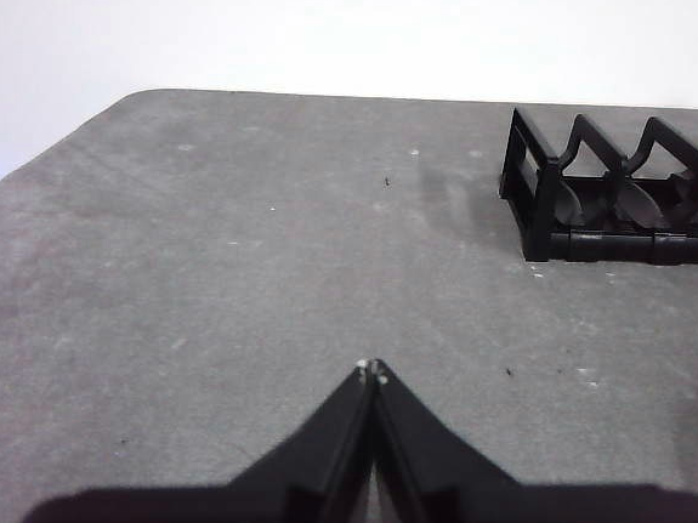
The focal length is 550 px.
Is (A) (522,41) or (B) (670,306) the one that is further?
(A) (522,41)

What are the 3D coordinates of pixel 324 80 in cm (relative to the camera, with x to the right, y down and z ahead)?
(-3.2, -24.4, 74.9)

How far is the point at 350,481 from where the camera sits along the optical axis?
0.094 m

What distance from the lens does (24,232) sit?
42.6 cm

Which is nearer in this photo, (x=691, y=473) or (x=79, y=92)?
(x=691, y=473)

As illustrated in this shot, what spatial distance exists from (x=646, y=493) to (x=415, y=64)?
0.737 metres

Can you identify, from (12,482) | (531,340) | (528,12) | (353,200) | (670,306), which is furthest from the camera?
(528,12)

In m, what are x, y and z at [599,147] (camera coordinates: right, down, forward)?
(0.194, -0.089, 0.424)

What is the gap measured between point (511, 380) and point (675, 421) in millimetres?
81

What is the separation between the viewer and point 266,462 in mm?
85

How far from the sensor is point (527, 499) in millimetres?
54

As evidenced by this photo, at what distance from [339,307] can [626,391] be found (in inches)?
6.66

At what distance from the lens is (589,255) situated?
39.4 cm

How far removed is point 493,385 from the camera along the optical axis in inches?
11.41

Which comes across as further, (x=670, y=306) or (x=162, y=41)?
(x=162, y=41)

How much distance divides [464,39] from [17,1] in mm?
570

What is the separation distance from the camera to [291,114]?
68.2 centimetres

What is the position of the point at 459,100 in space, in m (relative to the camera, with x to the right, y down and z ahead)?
(0.150, -0.220, 0.749)

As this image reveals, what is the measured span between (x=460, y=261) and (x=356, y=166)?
0.189m

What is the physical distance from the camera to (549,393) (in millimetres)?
285

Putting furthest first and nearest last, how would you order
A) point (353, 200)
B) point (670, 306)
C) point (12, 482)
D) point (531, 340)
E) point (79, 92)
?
point (79, 92)
point (353, 200)
point (670, 306)
point (531, 340)
point (12, 482)

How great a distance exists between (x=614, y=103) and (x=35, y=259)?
71.3cm

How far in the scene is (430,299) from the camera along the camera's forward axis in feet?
1.162
